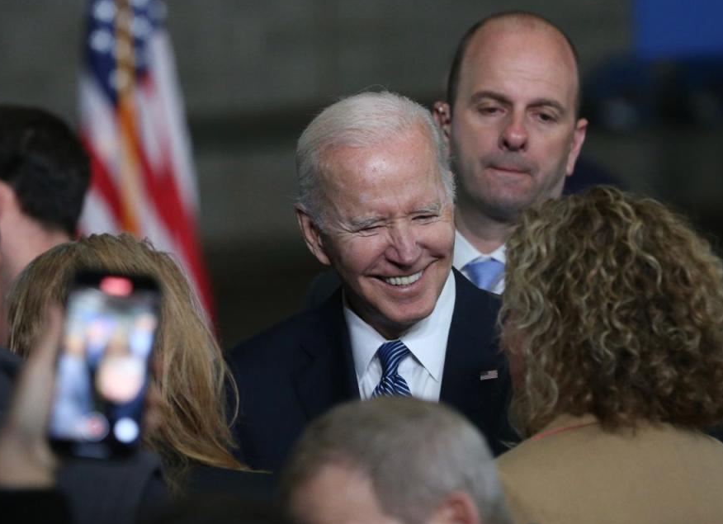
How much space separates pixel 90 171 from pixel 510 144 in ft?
3.90

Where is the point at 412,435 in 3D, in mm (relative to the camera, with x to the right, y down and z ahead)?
(64, 219, 3742)

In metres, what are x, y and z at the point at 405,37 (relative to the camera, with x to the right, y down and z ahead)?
(0.38, -1.94, 25.55)

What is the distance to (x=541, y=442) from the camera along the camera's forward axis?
4687 mm

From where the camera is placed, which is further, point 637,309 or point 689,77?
point 689,77

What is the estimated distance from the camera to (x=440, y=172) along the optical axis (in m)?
6.16

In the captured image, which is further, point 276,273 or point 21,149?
point 276,273

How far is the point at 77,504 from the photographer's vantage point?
3.73 meters

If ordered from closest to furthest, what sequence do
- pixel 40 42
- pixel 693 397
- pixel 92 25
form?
pixel 693 397 → pixel 92 25 → pixel 40 42

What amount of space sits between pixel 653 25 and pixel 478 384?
3.16 meters

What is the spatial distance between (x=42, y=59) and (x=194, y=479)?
1846cm

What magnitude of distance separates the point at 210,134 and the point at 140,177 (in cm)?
1349

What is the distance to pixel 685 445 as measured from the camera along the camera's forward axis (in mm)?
4750

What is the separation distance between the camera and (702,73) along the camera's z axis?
93.9ft

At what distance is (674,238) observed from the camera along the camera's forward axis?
486cm

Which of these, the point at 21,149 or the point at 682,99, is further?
the point at 682,99

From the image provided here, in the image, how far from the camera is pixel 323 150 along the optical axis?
20.2 ft

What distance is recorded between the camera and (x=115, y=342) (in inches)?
131

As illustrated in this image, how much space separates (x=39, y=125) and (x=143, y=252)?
2.39 metres

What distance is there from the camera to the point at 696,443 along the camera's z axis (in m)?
4.79

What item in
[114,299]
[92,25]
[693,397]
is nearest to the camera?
[114,299]

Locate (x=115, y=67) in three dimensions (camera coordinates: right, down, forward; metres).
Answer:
(-0.98, -0.77, 11.75)

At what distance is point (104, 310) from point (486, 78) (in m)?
4.37
